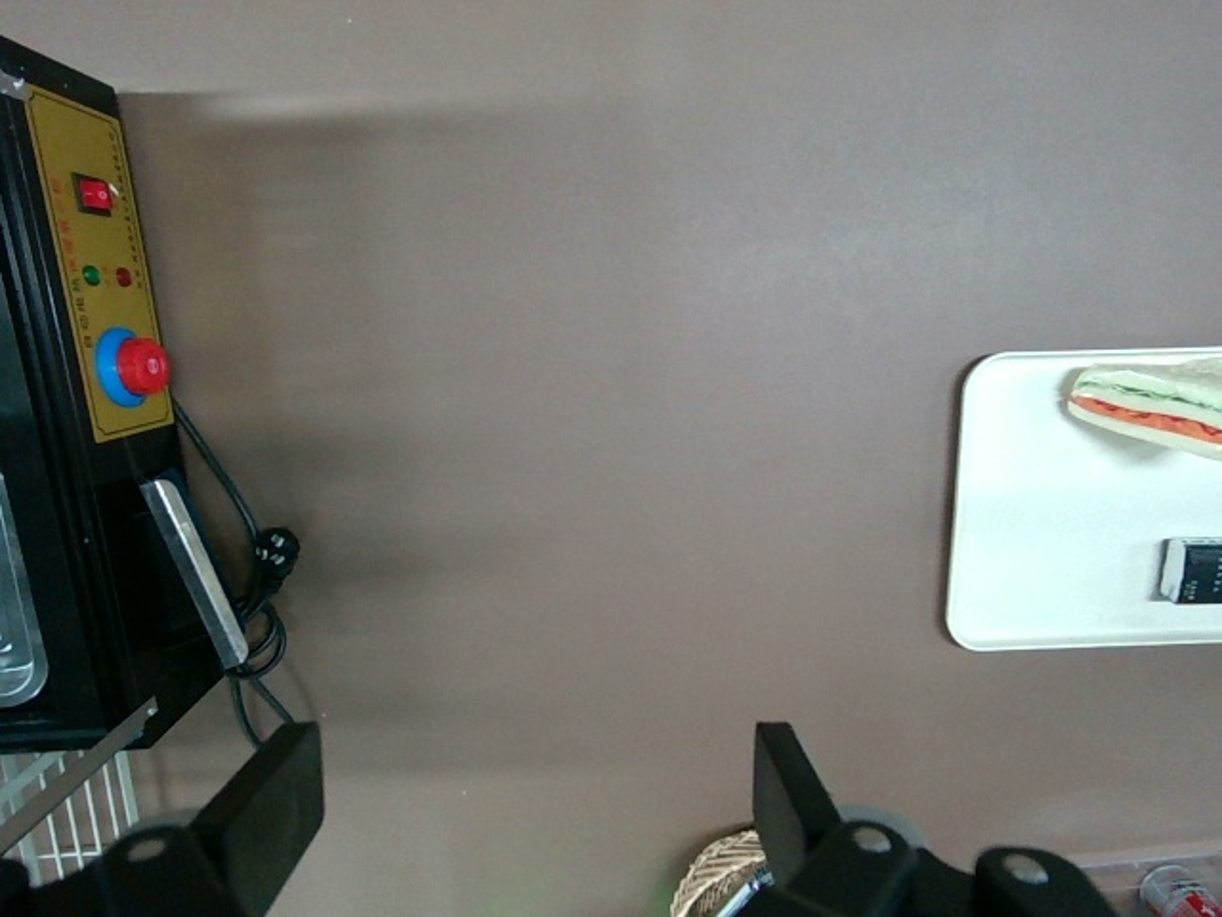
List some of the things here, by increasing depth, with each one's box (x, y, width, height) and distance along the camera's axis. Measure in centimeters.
1. white wire rack: [0, 699, 157, 186]; 42.2 cm
2. sandwich: [1067, 357, 155, 101]; 51.0 cm
3. white tray: [947, 348, 275, 303]; 61.1 cm

